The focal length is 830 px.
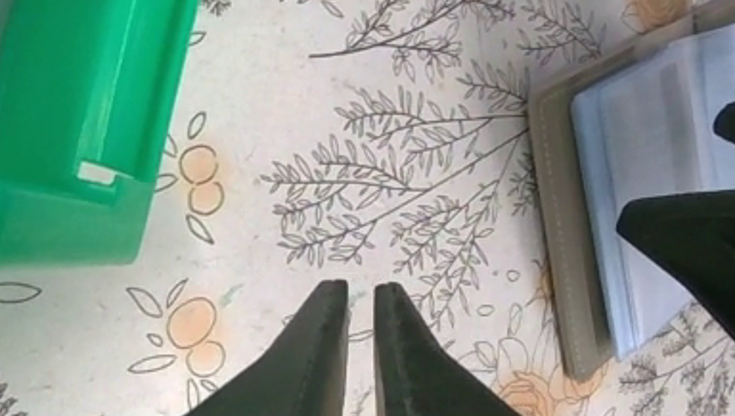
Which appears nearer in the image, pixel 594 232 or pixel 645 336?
pixel 594 232

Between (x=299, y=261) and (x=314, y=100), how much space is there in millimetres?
41

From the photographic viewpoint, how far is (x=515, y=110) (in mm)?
256

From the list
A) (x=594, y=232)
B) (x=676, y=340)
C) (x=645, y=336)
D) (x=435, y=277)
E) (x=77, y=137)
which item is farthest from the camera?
(x=676, y=340)

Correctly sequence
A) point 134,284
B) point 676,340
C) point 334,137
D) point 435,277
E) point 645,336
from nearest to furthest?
point 134,284, point 334,137, point 435,277, point 645,336, point 676,340

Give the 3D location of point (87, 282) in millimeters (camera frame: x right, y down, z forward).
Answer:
(-60, 16, 176)

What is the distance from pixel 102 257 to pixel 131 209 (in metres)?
0.010

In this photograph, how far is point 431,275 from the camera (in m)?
0.240

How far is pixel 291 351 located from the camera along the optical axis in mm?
107

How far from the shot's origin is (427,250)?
238mm

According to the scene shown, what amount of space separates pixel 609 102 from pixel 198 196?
0.144 meters

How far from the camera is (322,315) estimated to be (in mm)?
121

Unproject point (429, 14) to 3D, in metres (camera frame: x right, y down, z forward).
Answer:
(0.017, -0.054, 0.229)

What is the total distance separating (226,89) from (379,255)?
0.212 feet

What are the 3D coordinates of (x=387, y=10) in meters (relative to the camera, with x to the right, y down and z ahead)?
(0.005, -0.053, 0.219)

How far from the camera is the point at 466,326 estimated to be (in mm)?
251

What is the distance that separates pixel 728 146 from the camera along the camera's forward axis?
31.5cm

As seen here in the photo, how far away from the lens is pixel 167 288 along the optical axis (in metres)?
0.187

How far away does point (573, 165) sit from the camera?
27.1 centimetres

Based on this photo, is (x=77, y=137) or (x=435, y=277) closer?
(x=77, y=137)

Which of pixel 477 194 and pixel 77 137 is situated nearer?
pixel 77 137

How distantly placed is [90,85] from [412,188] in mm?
119
